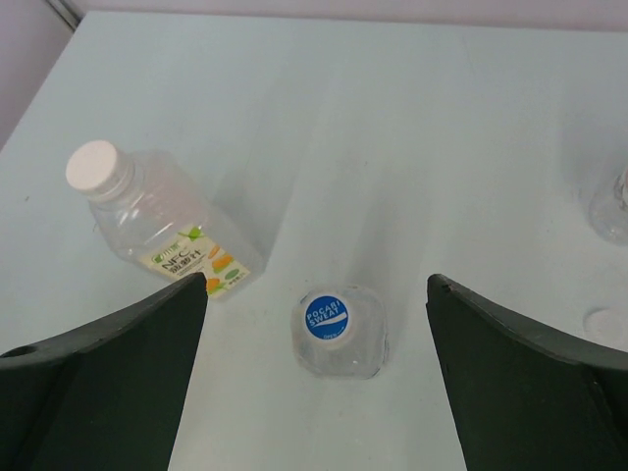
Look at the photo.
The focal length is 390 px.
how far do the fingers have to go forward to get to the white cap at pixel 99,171 About 110 millimeters
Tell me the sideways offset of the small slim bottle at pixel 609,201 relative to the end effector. 305 millimeters right
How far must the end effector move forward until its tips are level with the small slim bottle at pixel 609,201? About 197 millimeters
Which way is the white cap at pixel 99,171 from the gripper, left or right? Left
